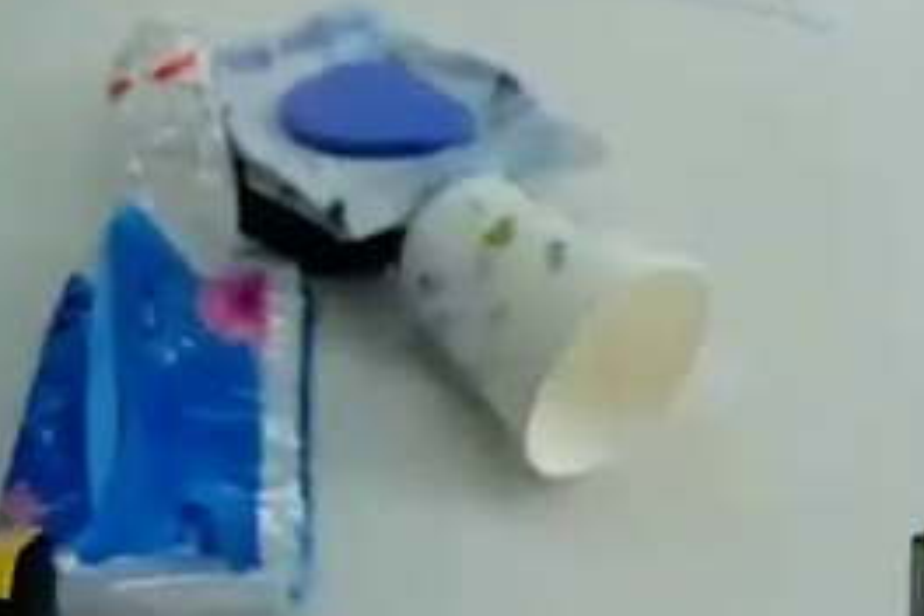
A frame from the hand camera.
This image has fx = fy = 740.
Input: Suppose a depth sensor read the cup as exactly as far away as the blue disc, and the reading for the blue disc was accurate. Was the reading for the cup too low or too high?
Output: Too high.
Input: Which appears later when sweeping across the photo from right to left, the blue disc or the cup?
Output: The blue disc.
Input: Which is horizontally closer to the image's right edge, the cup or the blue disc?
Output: The cup.
